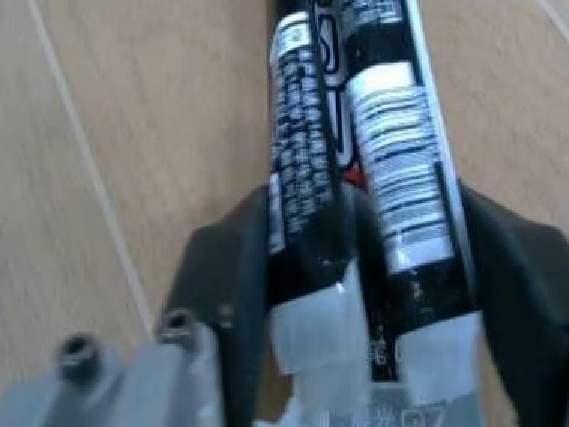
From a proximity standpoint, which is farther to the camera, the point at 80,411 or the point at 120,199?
the point at 120,199

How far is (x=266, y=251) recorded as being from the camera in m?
0.11

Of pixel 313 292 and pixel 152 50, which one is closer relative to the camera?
pixel 313 292

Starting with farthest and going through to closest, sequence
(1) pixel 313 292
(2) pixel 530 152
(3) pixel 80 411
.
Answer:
(2) pixel 530 152, (1) pixel 313 292, (3) pixel 80 411

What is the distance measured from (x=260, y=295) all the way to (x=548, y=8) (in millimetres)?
116

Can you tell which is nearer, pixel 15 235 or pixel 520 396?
pixel 520 396

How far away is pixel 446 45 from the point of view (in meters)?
0.15

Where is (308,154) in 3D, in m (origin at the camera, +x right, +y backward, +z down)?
(0.006, -0.117, -0.011)

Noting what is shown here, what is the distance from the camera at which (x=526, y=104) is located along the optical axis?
0.14 metres

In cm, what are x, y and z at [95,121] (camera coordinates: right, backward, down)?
(-5.6, -14.7, -2.1)

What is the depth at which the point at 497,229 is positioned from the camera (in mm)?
103

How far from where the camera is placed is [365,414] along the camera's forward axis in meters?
0.11

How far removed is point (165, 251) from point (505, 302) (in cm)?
8.6

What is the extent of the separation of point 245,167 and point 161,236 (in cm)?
2.7

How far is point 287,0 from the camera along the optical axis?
0.13 metres

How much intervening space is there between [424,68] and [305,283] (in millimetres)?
50

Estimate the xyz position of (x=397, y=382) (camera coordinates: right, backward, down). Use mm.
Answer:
(26, -108, 29)

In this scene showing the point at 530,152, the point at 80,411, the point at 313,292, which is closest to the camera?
the point at 80,411

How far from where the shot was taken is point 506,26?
14.6 centimetres

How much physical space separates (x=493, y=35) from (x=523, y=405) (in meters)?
0.09

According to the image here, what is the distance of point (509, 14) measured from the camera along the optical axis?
0.484 ft

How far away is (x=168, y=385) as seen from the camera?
74mm
